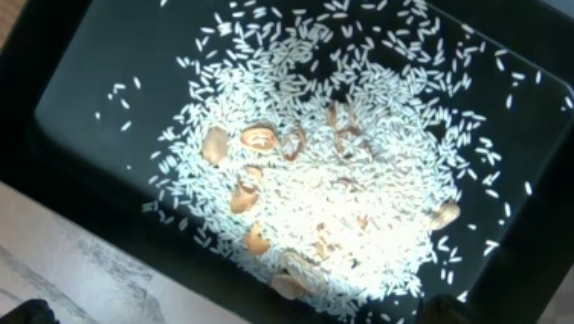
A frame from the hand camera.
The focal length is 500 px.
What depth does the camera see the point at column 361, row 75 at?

The depth is 25.9 centimeters.

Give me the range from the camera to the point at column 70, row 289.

Estimated at 26.1 centimeters.

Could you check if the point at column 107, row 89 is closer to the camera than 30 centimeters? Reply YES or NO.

YES.

